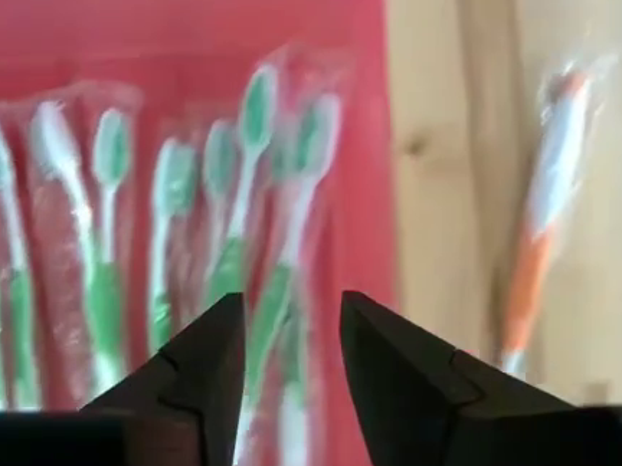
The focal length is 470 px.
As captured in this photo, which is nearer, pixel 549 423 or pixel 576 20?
pixel 549 423

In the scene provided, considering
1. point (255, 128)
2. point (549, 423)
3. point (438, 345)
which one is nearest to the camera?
point (549, 423)

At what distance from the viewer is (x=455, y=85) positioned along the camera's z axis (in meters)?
0.205

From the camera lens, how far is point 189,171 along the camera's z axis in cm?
19.1

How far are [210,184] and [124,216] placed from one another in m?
0.039

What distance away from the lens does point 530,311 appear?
0.210 metres

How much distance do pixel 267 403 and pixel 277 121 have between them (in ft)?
0.378

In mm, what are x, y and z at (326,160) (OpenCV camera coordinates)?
(5, -27, 173)

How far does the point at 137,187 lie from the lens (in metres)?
0.192

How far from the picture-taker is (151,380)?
2.48 inches

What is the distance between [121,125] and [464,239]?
15.4cm

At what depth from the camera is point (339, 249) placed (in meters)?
0.206

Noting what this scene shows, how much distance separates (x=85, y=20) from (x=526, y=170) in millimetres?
199

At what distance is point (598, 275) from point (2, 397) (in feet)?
0.861

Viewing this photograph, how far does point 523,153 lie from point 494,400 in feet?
0.555

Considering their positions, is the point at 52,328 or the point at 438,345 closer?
the point at 438,345

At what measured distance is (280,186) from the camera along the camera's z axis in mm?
182

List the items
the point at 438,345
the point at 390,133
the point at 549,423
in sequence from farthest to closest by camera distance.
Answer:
the point at 390,133, the point at 438,345, the point at 549,423

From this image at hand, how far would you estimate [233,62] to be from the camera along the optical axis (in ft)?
0.650

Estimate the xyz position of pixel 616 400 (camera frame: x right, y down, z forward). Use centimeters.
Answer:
(13.2, 7.3, 21.7)

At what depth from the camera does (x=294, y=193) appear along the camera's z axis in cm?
18.0

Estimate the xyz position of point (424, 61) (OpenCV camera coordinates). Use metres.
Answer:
(0.047, -0.073, 0.204)
